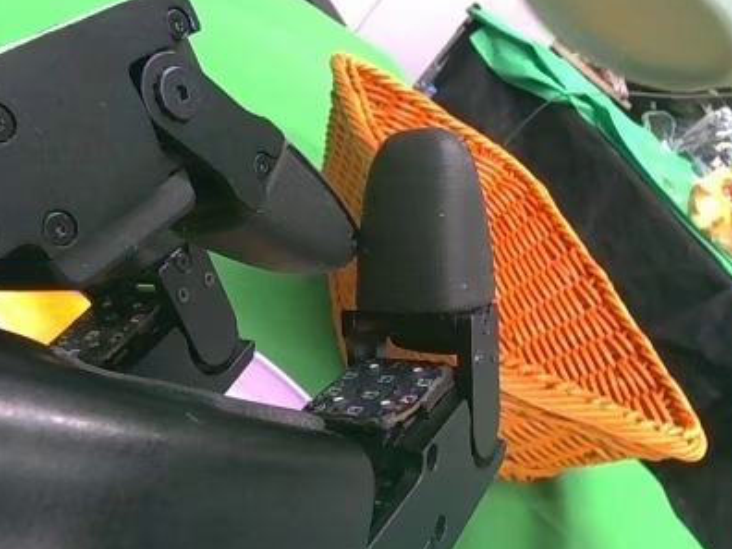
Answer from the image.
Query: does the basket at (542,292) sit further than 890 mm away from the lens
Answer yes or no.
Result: no
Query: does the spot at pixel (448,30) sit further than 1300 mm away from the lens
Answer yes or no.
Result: yes
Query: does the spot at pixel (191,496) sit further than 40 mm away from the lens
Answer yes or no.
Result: yes
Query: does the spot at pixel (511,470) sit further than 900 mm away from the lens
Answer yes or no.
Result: no
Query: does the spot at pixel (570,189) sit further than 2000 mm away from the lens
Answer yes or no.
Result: no
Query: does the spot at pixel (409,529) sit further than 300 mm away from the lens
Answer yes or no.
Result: no
